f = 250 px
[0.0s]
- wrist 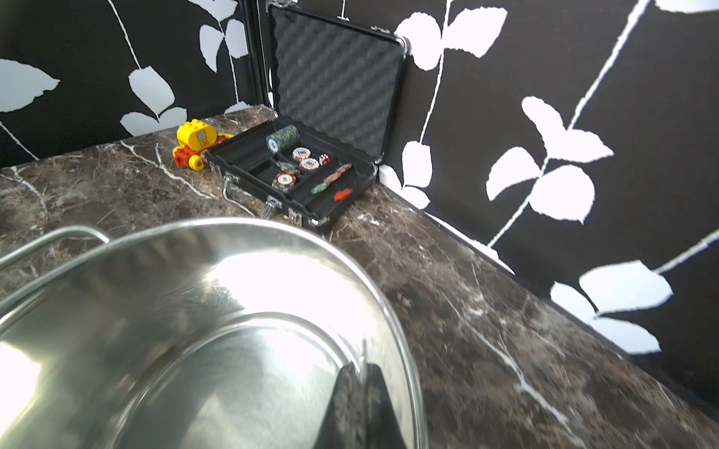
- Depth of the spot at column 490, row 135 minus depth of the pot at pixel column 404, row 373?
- 24.3 cm
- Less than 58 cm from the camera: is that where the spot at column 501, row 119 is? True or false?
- true
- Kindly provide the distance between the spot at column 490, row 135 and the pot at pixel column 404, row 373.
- 37.1 cm
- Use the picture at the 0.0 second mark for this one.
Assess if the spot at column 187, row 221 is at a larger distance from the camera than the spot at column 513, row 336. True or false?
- false
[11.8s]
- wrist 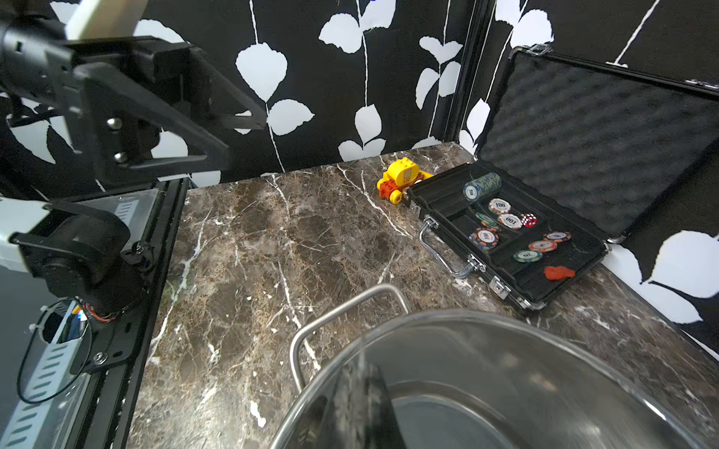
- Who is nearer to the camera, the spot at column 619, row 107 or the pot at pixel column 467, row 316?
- the pot at pixel column 467, row 316
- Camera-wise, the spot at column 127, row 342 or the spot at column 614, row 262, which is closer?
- the spot at column 127, row 342
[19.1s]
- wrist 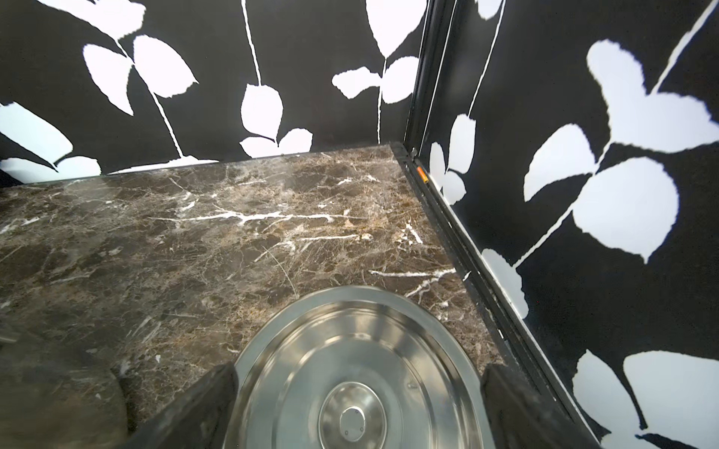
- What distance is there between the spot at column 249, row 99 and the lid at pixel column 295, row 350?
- 39.3 cm
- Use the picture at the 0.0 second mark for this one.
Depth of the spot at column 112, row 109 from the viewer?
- 54.8 cm
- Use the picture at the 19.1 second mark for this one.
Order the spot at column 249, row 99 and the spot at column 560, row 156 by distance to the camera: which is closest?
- the spot at column 560, row 156
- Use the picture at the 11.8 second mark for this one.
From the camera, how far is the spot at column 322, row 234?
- 48.1 cm
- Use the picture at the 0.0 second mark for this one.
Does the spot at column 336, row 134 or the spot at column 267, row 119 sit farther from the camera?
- the spot at column 267, row 119
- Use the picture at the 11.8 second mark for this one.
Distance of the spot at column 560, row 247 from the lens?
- 43.1 cm
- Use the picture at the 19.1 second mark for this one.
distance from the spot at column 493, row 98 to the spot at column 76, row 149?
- 67.5 cm
